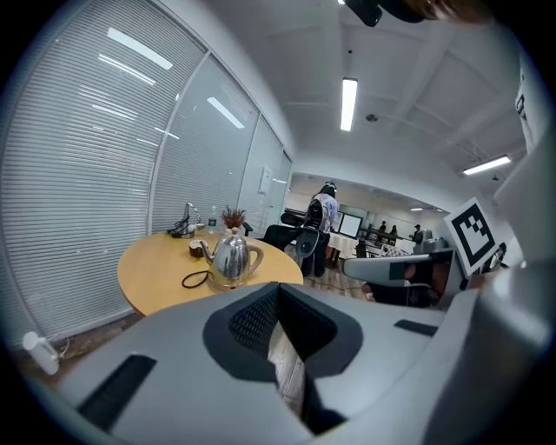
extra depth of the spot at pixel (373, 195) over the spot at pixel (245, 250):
11.3 feet.
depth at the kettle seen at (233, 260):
1.4 feet.
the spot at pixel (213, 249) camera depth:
2.5 feet.
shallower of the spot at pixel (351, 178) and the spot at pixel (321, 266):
The spot at pixel (321, 266).
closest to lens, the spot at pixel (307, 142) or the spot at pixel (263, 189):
The spot at pixel (263, 189).
